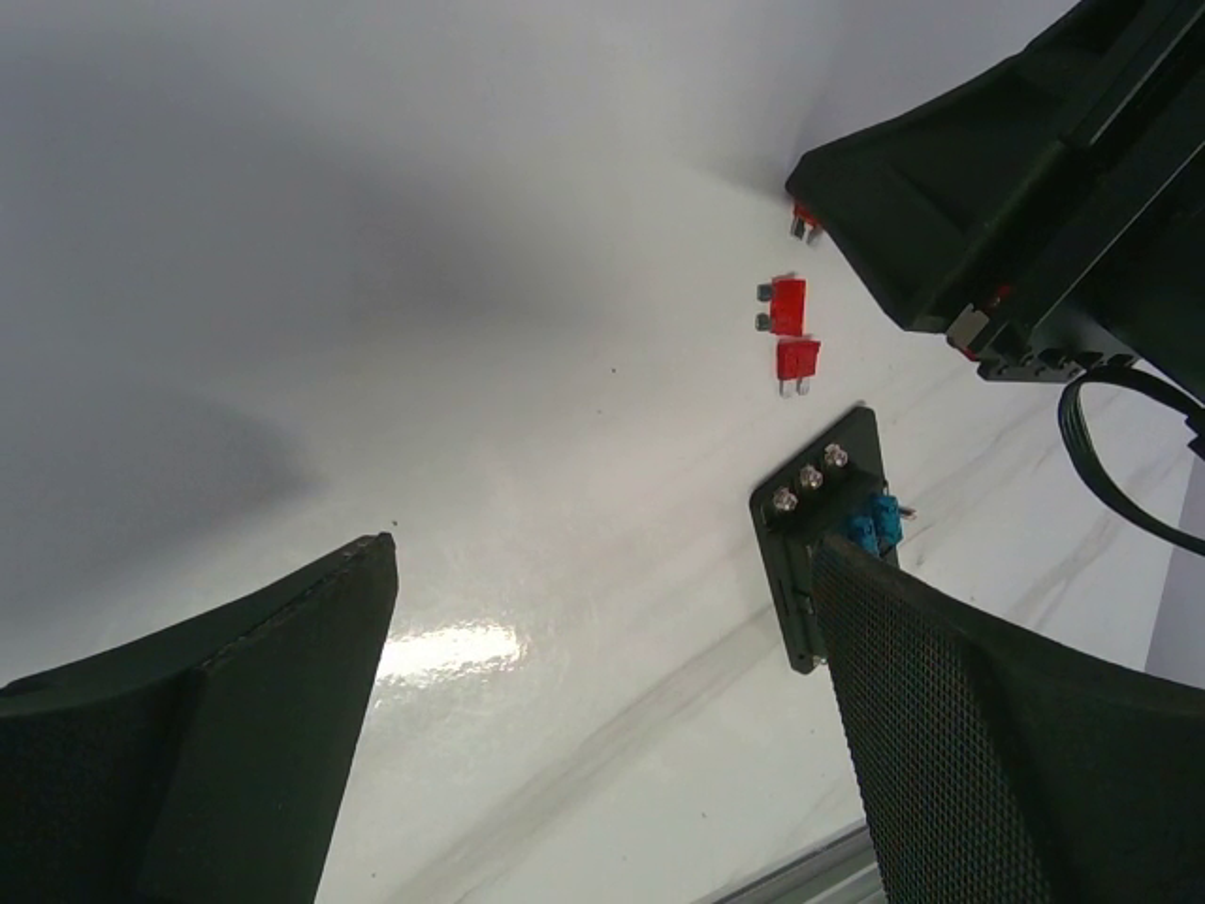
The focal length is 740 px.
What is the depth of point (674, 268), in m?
0.216
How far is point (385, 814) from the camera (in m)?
0.191
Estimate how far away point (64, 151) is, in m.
0.127
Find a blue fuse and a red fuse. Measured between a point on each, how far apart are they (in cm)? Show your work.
Blue fuse: pixel (885, 507), depth: about 26.3 cm
Red fuse: pixel (797, 353), depth: about 25.2 cm
Offset across the image: about 6.4 cm
Depth offset = 26.3 - 25.2 = 1.1 cm
Total distance = sqrt(offset across the image^2 + depth offset^2) = sqrt(6.4^2 + 1.1^2) = 6.5 cm
